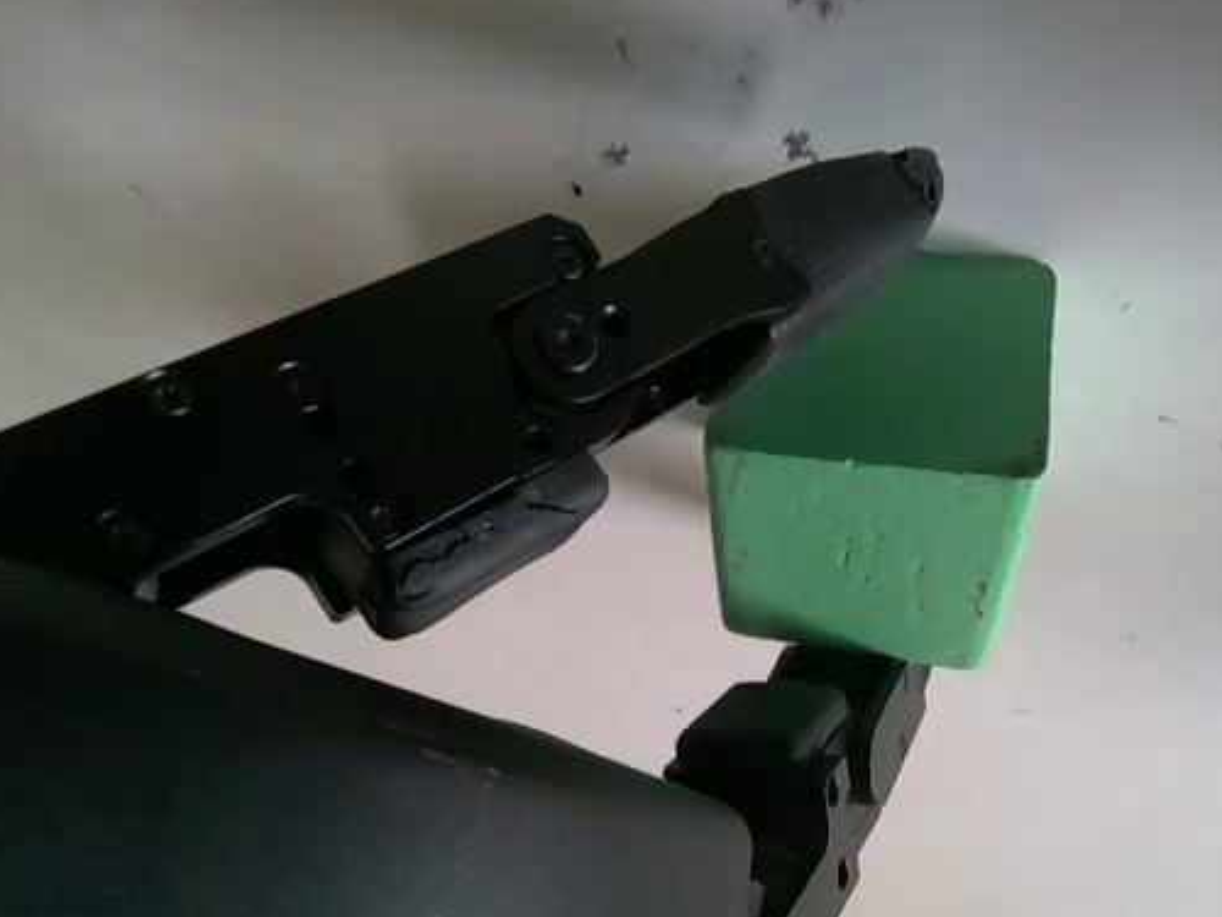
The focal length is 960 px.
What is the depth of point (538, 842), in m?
0.071
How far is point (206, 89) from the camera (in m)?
0.165
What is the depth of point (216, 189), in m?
0.183
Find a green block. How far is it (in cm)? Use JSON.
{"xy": [876, 468], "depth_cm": 13.1}
